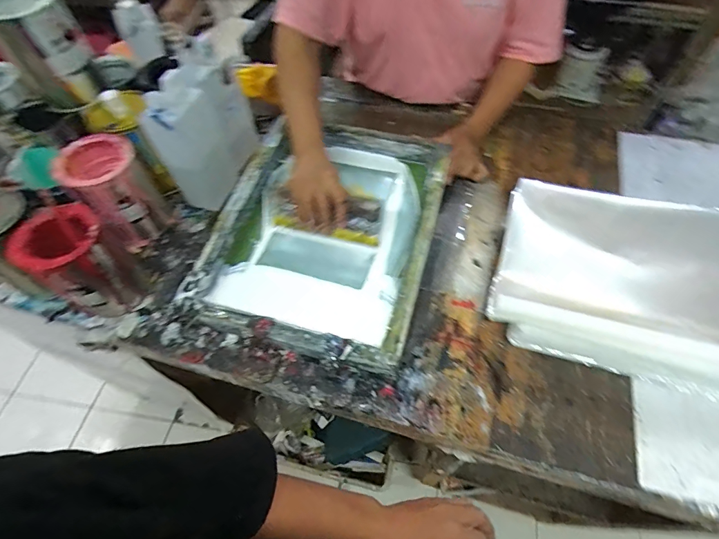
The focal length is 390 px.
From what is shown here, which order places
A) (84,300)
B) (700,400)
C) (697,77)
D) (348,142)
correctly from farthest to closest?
(697,77) → (348,142) → (84,300) → (700,400)

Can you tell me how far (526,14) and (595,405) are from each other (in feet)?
2.500

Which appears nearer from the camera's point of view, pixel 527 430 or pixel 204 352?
pixel 527 430

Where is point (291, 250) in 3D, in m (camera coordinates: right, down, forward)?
(-0.116, -0.032, 0.703)

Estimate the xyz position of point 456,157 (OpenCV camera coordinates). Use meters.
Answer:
(0.184, -0.208, 0.725)

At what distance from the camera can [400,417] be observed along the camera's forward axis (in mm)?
537

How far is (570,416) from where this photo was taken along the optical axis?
1.709ft

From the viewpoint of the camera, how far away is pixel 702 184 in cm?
71.8

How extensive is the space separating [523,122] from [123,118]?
0.774 m

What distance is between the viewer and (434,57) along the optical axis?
2.769ft

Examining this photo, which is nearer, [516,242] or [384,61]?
[516,242]

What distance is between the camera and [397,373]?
573 millimetres

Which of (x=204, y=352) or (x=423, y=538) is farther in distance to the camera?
(x=204, y=352)

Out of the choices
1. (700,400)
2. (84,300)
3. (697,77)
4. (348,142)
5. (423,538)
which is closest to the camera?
(423,538)

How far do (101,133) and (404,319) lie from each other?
57.6 cm

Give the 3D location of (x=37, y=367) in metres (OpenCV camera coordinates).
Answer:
(-1.209, 0.374, 1.566)

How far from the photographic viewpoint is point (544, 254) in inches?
24.14

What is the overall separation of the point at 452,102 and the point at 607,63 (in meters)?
1.121

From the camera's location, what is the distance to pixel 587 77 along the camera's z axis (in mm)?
1599

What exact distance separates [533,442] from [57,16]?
98.4 cm

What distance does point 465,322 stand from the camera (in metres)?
0.606

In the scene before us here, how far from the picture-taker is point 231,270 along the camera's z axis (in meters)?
0.684

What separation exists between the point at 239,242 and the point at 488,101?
0.581 m
